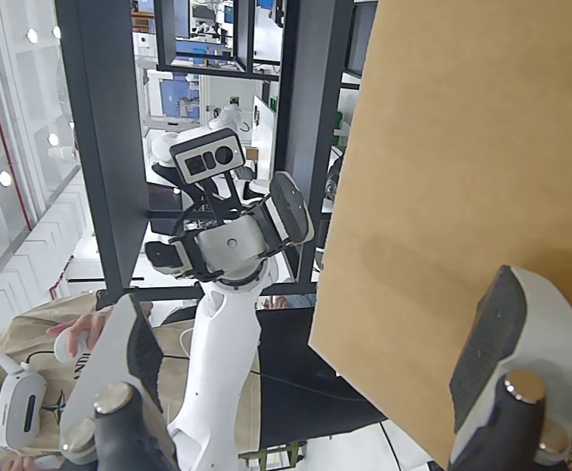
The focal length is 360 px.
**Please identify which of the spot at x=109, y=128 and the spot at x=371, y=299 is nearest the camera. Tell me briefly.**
The spot at x=371, y=299, by the look of it.

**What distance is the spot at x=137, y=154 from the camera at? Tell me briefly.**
It's 695 mm away.

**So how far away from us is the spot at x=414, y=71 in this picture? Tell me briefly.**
Maybe 112 mm.

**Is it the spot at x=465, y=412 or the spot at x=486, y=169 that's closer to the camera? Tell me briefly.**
The spot at x=465, y=412, I think.

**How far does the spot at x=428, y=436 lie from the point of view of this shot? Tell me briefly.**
It's about 146 mm away.

